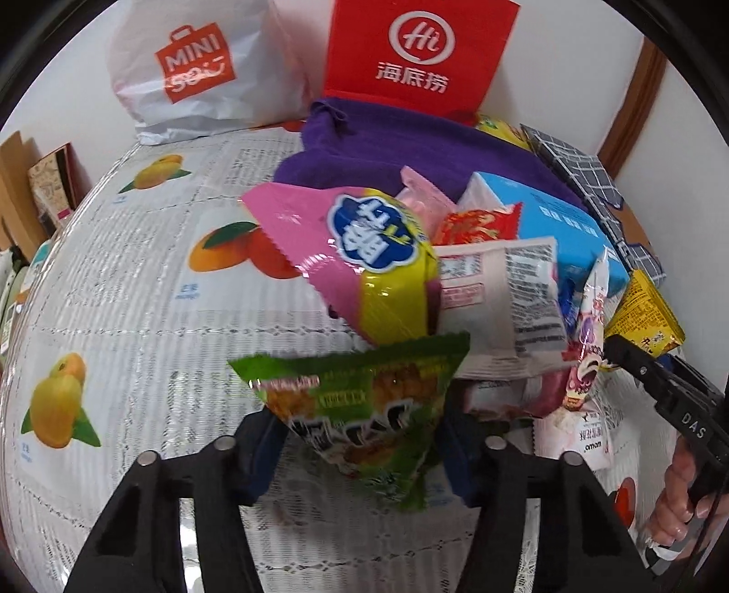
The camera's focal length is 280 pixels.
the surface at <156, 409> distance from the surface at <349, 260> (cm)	11.8
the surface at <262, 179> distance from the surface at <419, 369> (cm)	22.1
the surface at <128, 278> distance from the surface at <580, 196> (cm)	52.3
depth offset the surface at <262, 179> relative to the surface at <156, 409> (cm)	10.9
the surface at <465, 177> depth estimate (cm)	27.6
